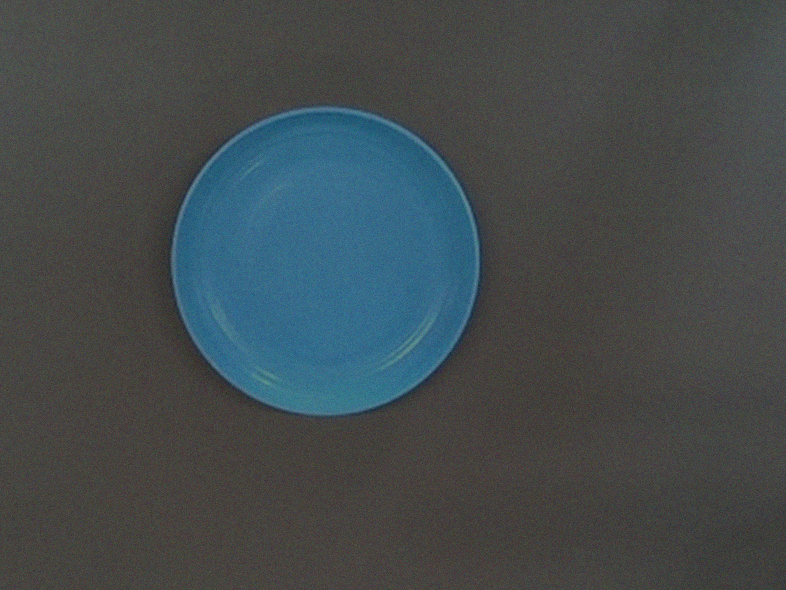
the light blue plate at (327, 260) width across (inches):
8.0
